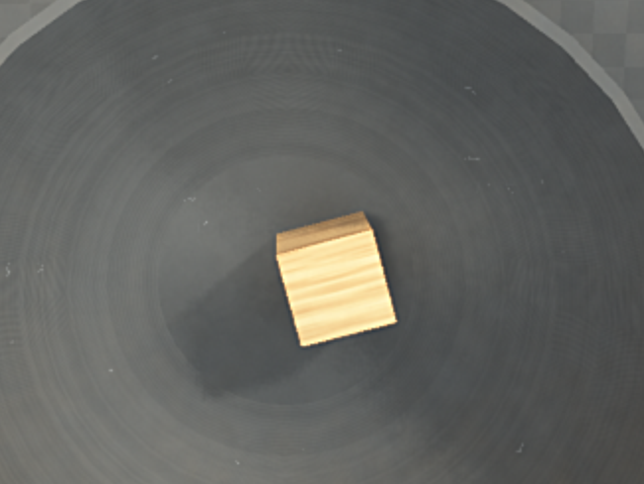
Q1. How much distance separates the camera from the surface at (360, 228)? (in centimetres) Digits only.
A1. 23.3

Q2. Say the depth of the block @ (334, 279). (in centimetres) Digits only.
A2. 23.1

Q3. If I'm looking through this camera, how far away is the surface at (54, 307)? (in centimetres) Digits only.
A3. 24.0

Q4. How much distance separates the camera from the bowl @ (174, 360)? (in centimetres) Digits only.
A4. 26.1

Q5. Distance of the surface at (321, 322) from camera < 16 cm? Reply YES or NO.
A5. NO

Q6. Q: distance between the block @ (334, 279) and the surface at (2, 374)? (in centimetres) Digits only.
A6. 9.3

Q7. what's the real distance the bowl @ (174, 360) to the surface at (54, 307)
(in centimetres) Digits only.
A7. 4.1

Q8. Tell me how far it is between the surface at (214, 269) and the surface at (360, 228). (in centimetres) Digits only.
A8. 5.0

